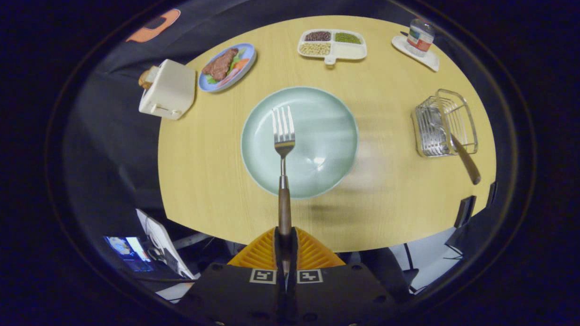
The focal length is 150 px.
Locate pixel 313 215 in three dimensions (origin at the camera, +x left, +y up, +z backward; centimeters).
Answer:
(-4.0, -10.4, -24.7)

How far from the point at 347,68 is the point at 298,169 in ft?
0.86

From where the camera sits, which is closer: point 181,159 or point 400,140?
point 400,140

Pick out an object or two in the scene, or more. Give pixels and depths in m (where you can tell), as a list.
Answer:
- small white dish [431, 60]
- plate [325, 127]: 0.244 m
- fork [284, 147]: 0.173 m
- table [207, 188]: 0.324 m
- wooden-handled utensil [466, 163]
- lit screen [127, 252]

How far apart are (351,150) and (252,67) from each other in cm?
34.2

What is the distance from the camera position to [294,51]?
27.6 centimetres

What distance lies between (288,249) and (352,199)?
0.16 m

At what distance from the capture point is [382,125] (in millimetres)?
219

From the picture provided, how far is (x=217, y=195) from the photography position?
313 mm

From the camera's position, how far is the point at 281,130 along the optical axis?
0.593 feet

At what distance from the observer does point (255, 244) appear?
100 mm

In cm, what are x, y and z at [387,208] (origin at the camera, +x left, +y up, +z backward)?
(-16.6, -8.9, -20.8)

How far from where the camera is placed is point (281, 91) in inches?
9.60

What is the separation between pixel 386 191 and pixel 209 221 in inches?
15.89

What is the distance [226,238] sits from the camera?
1.003 feet

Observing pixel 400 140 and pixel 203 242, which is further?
pixel 203 242

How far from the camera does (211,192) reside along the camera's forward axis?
0.32 m
